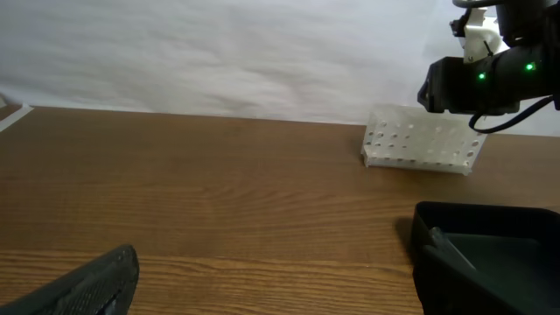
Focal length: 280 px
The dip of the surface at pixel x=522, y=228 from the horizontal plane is 81°.
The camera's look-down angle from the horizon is 31°.
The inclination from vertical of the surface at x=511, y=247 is 89°.
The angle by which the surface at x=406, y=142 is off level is 88°.
